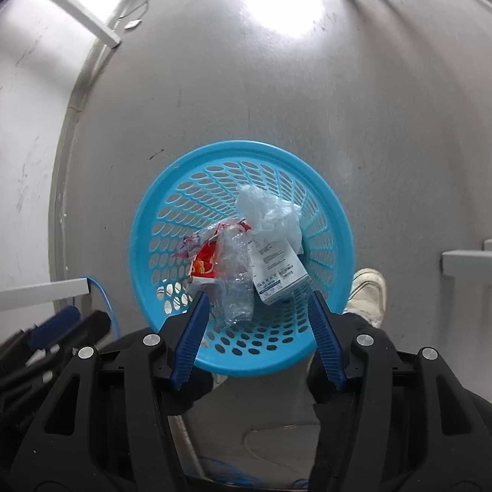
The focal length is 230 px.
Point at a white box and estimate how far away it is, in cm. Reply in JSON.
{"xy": [277, 268], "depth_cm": 33.4}
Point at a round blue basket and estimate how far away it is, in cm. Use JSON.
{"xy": [193, 193], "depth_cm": 32.3}
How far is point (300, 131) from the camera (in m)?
0.485
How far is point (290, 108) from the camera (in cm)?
49.1
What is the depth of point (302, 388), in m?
0.471
